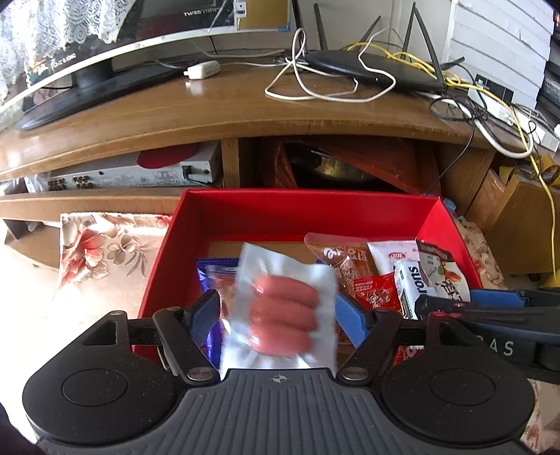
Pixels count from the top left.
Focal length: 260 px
What's the z-distance of the blue-wrapped snack at (210, 277) from the camera? No need to be exact. Write numbers in words.
One hundred eighty-four millimetres

Estimate the camera's range to the red wrapper at (376, 291). No need to be exact. Write numbers in words.
Two hundred four millimetres

Determine the distance from the red box at (301, 210) to the red wrapper at (376, 291). No need to be exact. Write numbers in words.
One hundred eleven millimetres

Relative to the camera, is the red box at (301, 210) nearer than the surface at (83, 189)?
Yes

Now find how far the wooden TV stand at (210, 112) is from the blue-wrapped snack at (210, 277). No need to be exact. Write numbers in words.
One hundred seventy-six millimetres

Distance of the black router at (371, 63) relative to the surface at (412, 161)? No need to be exact. Write numbers in words.
One hundred seventy-nine millimetres

Who's farther from the camera here, the black router at (371, 63) or the wooden TV stand at (210, 112)?
The black router

